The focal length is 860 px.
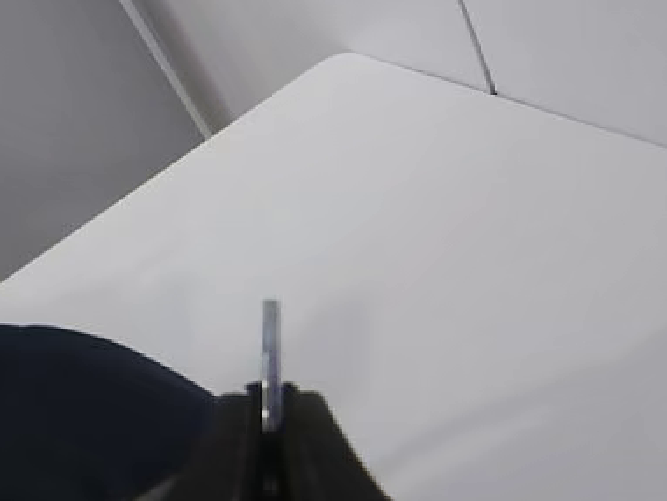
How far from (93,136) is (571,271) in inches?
38.19

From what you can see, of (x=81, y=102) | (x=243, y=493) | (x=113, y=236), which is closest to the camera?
(x=243, y=493)

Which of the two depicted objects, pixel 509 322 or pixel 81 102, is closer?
pixel 509 322

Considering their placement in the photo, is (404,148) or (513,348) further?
(404,148)

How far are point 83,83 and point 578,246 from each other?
94.9cm

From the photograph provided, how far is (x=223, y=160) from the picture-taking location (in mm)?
646

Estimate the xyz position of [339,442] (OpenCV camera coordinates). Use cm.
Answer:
(0.1, 2.2, 9.7)

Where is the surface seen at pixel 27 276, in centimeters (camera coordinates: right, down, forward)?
(-23.2, 2.0, 64.1)

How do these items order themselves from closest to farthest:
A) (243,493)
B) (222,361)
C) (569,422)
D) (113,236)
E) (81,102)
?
(243,493) → (569,422) → (222,361) → (113,236) → (81,102)

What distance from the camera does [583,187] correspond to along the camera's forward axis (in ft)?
1.474

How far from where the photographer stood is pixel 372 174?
1.782ft

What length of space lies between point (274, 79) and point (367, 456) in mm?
632

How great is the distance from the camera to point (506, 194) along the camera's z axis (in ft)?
1.546

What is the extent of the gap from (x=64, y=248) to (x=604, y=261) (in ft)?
1.346

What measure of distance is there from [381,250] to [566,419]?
16.1cm

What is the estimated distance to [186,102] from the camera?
1.298m

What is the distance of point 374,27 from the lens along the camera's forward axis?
65.5cm

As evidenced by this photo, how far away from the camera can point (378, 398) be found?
0.399 meters

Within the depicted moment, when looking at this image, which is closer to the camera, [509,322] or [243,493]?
[243,493]

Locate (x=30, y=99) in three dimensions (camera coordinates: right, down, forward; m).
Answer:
(-0.417, -0.208, 1.167)

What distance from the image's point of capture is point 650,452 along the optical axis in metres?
0.325

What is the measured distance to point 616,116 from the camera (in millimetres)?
471

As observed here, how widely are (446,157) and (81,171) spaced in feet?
2.777
